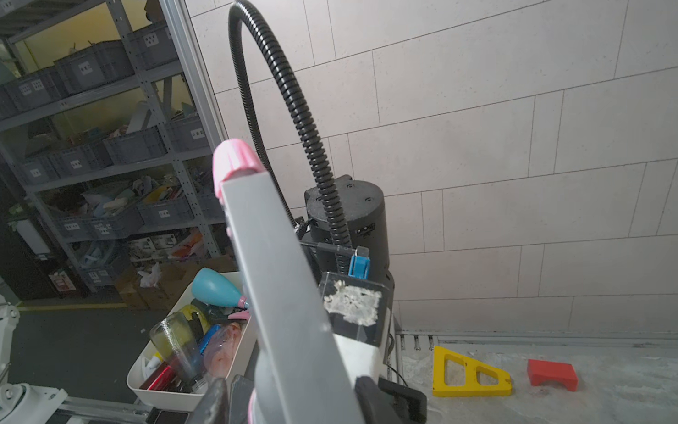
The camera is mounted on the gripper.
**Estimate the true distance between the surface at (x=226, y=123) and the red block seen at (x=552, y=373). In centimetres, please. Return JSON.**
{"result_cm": 72.7}

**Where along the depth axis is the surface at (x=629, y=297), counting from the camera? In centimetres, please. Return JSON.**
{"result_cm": 67.2}

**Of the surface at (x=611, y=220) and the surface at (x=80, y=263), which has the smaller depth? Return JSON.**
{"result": "surface at (x=611, y=220)"}

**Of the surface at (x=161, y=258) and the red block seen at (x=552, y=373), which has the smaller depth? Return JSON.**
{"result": "red block seen at (x=552, y=373)"}

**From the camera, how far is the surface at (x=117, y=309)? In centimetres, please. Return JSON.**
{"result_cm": 238.2}

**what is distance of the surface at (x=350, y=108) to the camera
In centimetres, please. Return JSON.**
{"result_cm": 57.0}

